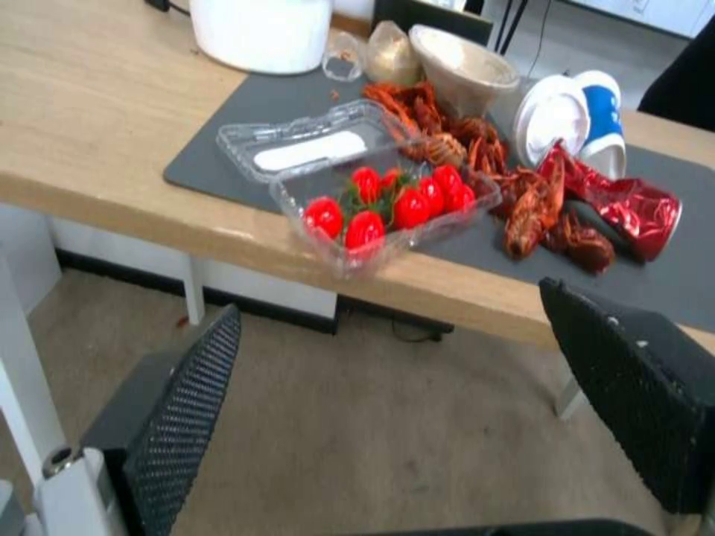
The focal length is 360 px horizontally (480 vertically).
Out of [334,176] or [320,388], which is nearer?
[334,176]

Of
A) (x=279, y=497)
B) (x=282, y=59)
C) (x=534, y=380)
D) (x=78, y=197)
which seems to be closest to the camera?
(x=78, y=197)

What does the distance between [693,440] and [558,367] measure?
4.841 ft

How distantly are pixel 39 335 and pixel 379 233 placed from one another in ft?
3.903

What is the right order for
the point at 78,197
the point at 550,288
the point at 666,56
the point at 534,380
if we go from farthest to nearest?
the point at 666,56 > the point at 534,380 > the point at 78,197 > the point at 550,288

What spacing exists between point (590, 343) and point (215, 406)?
0.103 m

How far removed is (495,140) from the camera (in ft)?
1.377

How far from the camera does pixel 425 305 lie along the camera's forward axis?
0.907 feet

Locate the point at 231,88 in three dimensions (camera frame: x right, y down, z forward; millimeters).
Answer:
(-158, -174, 438)

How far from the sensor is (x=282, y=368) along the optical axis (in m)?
1.094

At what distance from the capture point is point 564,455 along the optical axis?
111.7 centimetres

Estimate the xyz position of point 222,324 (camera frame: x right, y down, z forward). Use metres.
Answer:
(-0.039, 0.010, 0.103)

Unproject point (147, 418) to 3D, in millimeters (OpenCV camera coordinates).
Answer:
(-44, 22, 74)

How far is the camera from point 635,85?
267.7 cm

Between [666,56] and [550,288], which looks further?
[666,56]

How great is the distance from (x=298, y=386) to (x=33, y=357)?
2.089 ft

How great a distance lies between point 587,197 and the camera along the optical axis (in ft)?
1.153

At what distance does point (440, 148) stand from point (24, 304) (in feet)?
4.045

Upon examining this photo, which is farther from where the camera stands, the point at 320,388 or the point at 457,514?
the point at 320,388

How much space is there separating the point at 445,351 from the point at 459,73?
95.9 cm

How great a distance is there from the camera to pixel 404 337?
4.194ft

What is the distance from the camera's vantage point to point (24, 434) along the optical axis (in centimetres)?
54.6

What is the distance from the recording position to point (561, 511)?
1.003 meters
